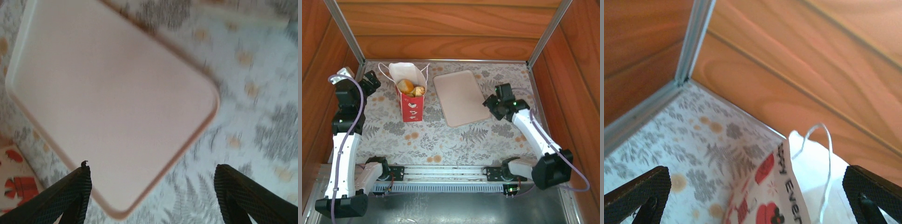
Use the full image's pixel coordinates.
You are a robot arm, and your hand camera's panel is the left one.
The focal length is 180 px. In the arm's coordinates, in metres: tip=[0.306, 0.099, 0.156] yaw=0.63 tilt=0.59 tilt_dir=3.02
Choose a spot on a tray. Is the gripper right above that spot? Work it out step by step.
Tray: pixel (116, 93)
Spot straight below the gripper: (204, 130)
Offset right in the image ≈ -0.129 m
Offset up in the image ≈ 0.048 m
Image right, in the arm's axes = (cos(yaw), sin(yaw)) = (cos(0.63), sin(0.63)) = (0.808, 0.589)
Image up, in the arm's axes = (-sin(yaw), cos(yaw)) = (-0.589, 0.808)
Move = offset right × image right + offset up × image up = -0.129 × (0.808, 0.589) + 0.048 × (-0.589, 0.808) = (-0.133, -0.037) m
Goal = tip + move = (0.306, 0.099) + (-0.133, -0.037) = (0.173, 0.062) m
Distance to move = √((-0.133)² + (-0.037)²) = 0.138 m
Lined up (within 0.02 m)? 0.138 ≥ 0.02, so no
